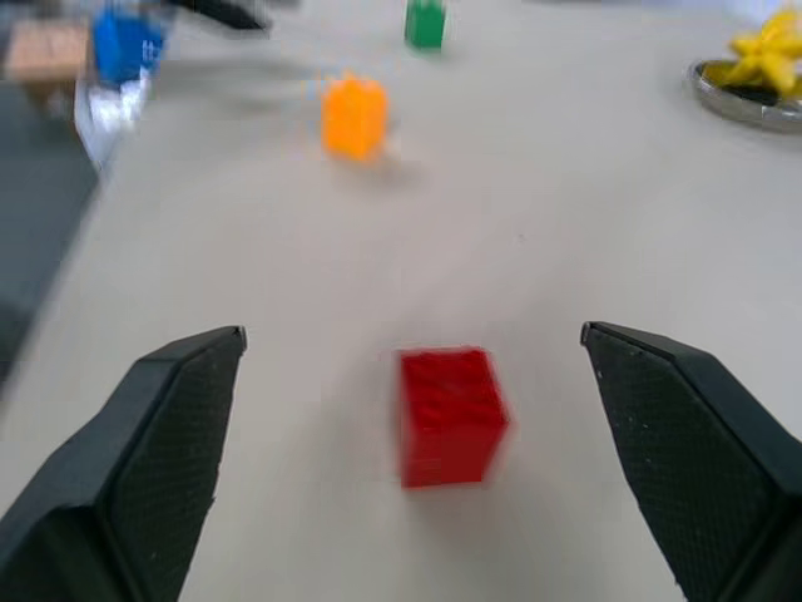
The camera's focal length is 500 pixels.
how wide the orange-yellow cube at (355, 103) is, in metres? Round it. Somewhere near 0.04 m.
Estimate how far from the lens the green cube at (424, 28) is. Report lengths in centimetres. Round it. Depth: 50 cm.
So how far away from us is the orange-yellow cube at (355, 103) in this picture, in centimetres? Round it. Approximately 31 cm.
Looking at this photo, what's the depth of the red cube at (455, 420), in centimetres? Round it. Roughly 15 cm from the viewpoint.
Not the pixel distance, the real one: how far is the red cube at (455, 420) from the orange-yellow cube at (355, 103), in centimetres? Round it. Roughly 23 cm in a straight line.
